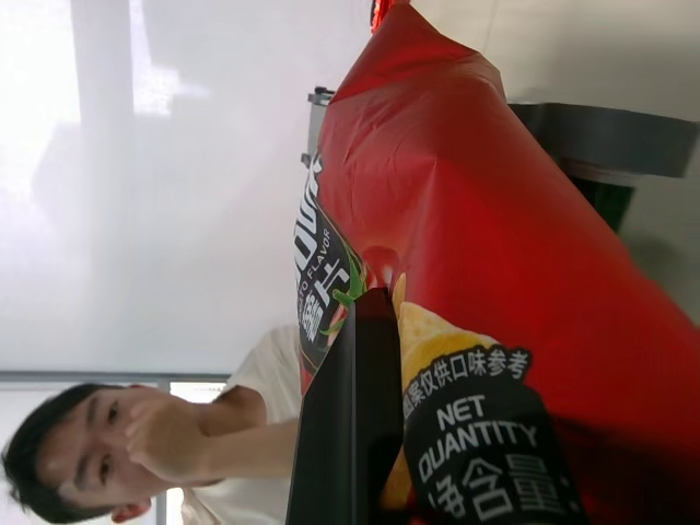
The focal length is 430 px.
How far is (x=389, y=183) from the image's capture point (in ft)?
0.312

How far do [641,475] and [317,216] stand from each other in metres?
0.106

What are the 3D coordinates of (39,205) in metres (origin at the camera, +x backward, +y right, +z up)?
(-0.816, -0.591, 0.113)

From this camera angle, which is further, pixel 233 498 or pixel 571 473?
pixel 233 498

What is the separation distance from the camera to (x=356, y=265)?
0.113 meters

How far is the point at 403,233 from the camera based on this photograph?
0.087 metres

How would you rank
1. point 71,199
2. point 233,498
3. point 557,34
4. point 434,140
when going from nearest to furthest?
point 434,140, point 557,34, point 233,498, point 71,199

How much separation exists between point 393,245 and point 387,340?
1.06 inches

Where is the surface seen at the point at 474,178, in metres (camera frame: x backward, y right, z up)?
(-0.075, 0.021, 0.015)

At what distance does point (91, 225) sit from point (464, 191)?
3.098 ft

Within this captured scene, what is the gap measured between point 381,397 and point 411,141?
0.178 ft

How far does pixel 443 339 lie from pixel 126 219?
0.922 m

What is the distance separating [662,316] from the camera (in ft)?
0.218

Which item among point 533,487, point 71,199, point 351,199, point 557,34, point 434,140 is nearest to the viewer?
point 533,487

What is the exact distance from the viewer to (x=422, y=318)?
0.067 m

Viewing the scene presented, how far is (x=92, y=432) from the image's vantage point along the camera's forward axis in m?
0.545

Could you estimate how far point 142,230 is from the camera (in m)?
0.874

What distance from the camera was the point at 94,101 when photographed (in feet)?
2.499

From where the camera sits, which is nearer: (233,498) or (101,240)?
(233,498)

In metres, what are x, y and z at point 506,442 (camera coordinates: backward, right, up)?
(-0.060, 0.022, -0.025)

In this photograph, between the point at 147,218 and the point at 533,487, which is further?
the point at 147,218

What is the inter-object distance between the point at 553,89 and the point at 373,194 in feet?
0.590

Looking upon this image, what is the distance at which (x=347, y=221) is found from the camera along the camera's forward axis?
0.392 ft
